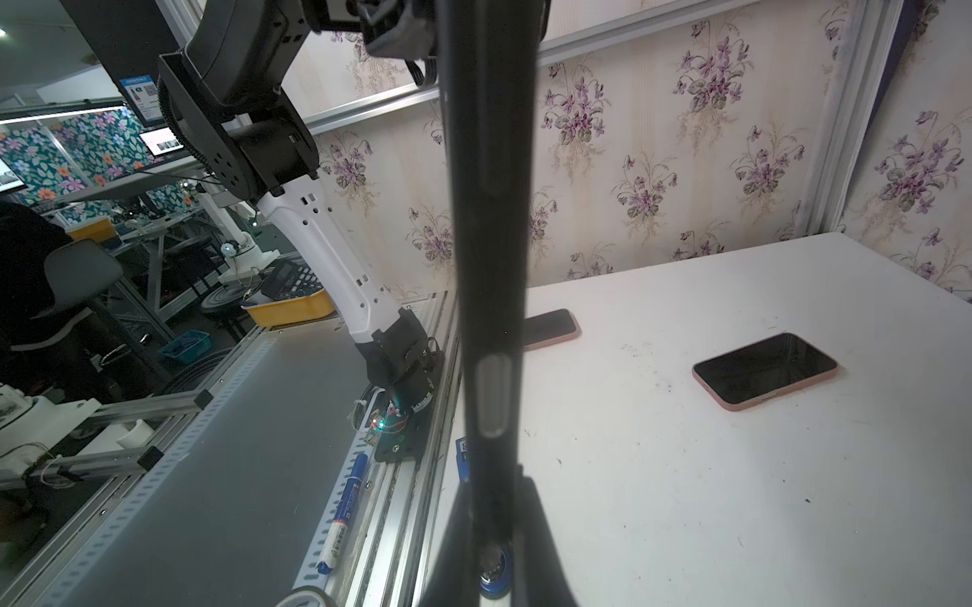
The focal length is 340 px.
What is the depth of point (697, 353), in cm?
49.0
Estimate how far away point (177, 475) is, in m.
0.55
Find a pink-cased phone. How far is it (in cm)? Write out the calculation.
Position in the image: (765, 371)
Edges: (707, 391), (821, 350)
Size in pixels = √((821 - 707)² + (391 - 350)²) = 121 px
Actual size ≈ 15.4 cm
Depth = focal length × actual size / size in pixels = 340 × 15.4 / 121 = 43.3 cm
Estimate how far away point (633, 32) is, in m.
0.52
